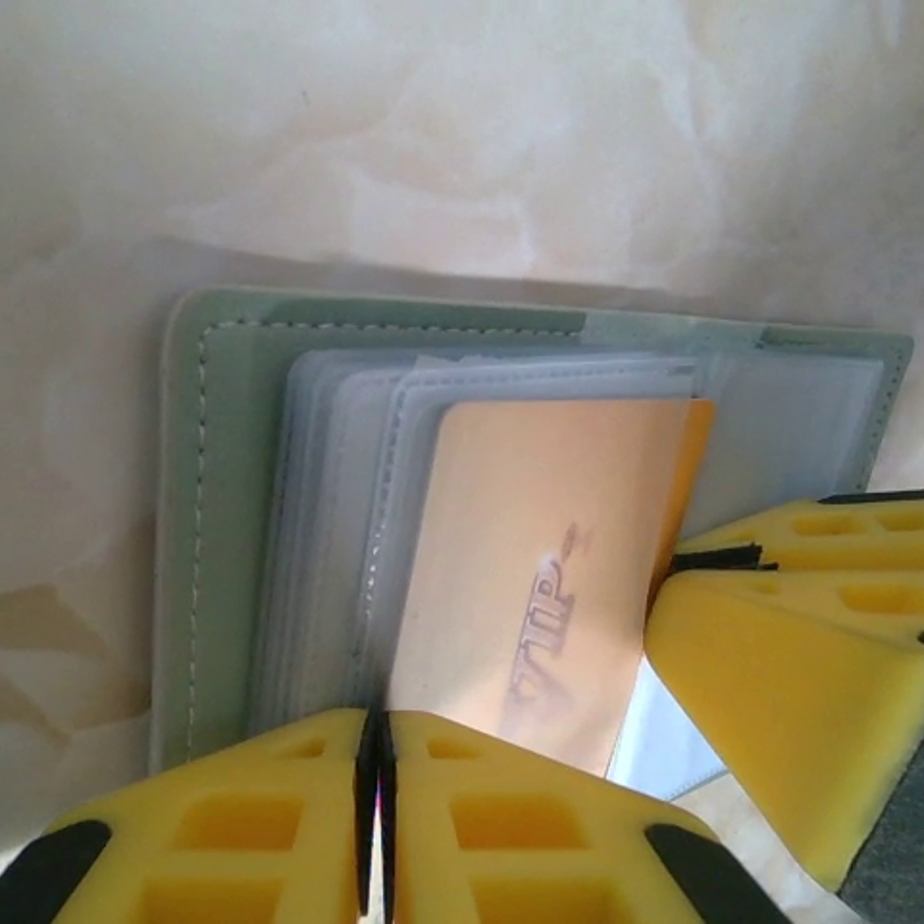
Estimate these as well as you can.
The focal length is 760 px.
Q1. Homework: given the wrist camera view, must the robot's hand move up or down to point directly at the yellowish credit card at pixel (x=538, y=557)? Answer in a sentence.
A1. Going by the hand-eye camera, the hand must shift toward the yellowish credit card at pixel (x=538, y=557) up.

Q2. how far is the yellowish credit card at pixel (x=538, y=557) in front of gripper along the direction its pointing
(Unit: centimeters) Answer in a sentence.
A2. In the pointing direction, the distance still to close between the jaws and the yellowish credit card at pixel (x=538, y=557) is 1.8 cm.

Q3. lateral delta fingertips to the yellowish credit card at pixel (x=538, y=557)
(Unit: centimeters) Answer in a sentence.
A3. The sideways correction needed to align the end effector with the yellowish credit card at pixel (x=538, y=557) is 2.2 cm to the right.

